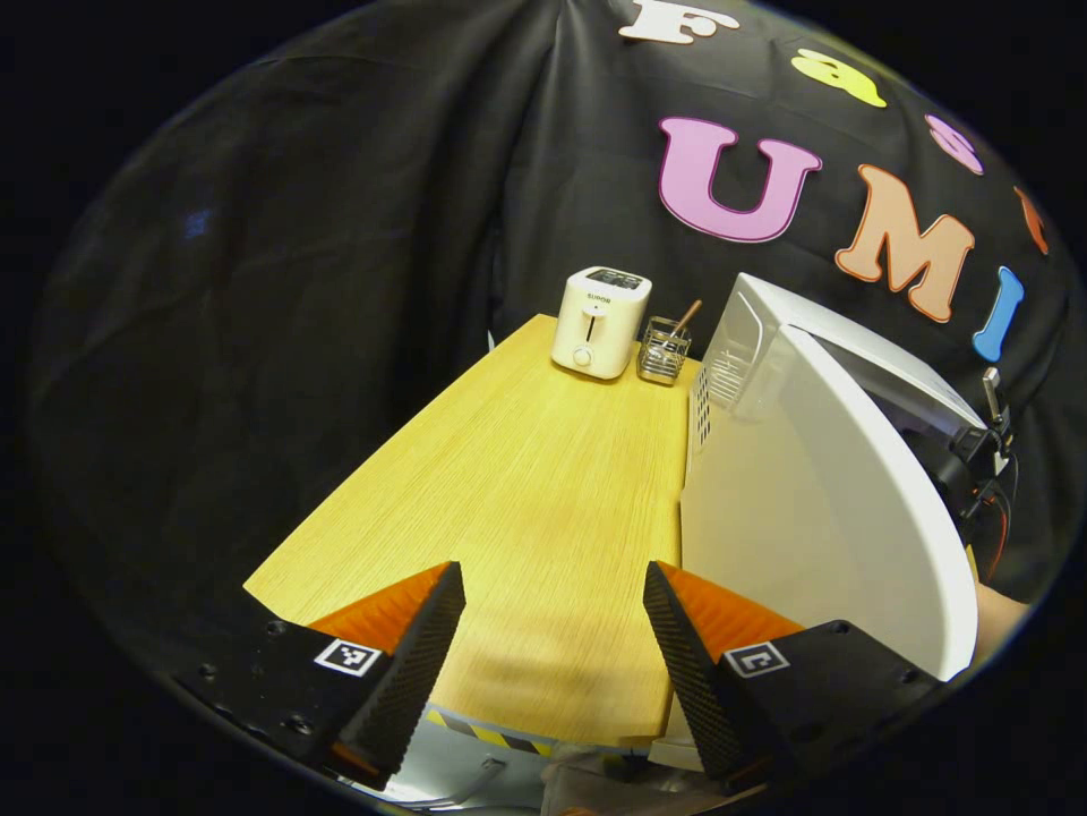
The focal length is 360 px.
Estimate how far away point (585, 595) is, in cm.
27.1
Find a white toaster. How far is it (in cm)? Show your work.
Position in the image: (600, 321)
Edge pixels: (559, 312), (636, 332)
Apparent size = sqrt((636 - 559)^2 + (332 - 312)^2) = 80 px
Actual size: about 12.0 cm
Distance from the camera = focal length * actual size / apparent size = 360 * 12.0 / 80 = 54.0 cm
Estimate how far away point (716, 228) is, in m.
0.580
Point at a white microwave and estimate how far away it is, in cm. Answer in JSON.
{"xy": [739, 340], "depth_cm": 36.1}
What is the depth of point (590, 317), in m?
0.505
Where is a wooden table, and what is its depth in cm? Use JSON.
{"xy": [524, 487], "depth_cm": 36.1}
